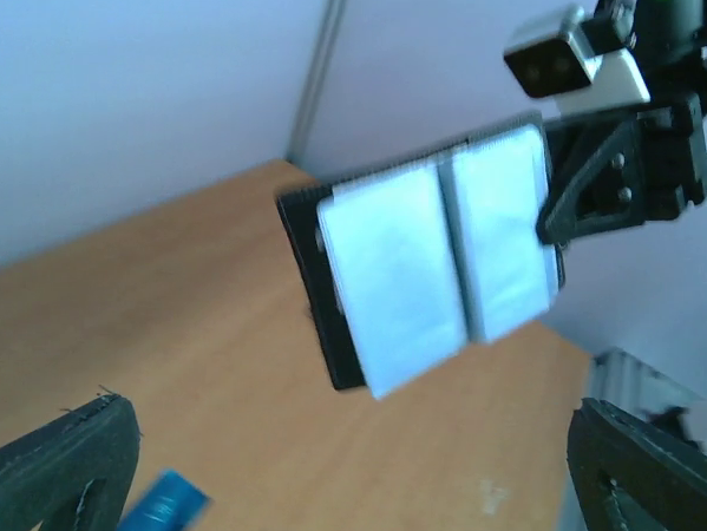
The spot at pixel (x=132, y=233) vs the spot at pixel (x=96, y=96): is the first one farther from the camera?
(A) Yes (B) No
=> (A)
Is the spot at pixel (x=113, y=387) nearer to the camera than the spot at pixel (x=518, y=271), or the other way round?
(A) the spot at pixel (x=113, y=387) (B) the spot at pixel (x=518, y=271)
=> (B)
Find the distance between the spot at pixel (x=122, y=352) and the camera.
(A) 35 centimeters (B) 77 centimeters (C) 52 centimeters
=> (C)
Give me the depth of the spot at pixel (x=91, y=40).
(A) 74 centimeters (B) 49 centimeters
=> (B)
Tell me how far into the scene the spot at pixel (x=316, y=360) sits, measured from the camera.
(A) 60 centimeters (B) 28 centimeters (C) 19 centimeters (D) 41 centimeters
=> (A)
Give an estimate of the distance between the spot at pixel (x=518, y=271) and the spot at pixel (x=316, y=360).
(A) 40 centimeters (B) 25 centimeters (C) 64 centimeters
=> (A)
